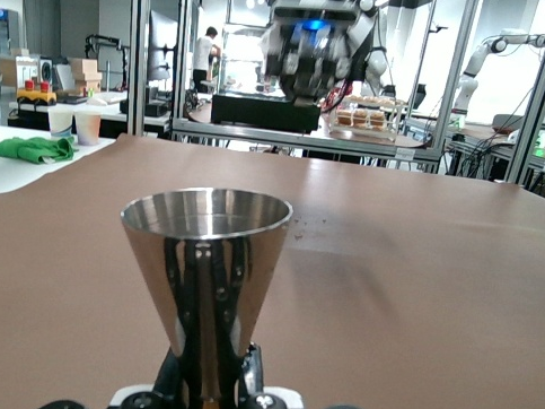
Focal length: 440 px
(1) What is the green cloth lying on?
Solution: The green cloth is lying on a white table surface at the left.
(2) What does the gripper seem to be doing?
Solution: It seems to be holding or picking up a shiny metal cup above a brown tabletop.
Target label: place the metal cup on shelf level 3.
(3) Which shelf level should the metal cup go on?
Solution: The metal cup should go on shelf level 3.
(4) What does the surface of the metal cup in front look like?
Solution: It is smooth, shiny and mirror-like, with dark reflections on it.
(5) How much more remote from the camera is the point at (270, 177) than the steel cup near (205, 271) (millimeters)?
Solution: 936mm
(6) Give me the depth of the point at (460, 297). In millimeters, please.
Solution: 547mm
